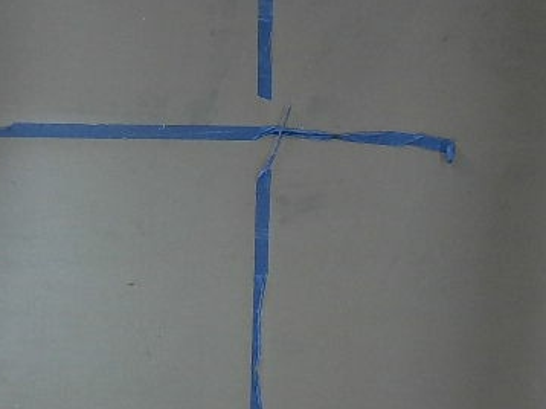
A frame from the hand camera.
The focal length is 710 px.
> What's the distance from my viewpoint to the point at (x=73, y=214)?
It's 49.5 centimetres away.
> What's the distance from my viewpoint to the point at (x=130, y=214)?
It's 49.8 centimetres away.
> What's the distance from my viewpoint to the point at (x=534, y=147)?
It's 50.9 centimetres away.
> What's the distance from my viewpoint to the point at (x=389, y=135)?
It's 50.1 centimetres away.
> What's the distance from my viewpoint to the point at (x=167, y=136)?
It's 49.2 centimetres away.
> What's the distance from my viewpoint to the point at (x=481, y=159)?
It's 50.7 centimetres away.
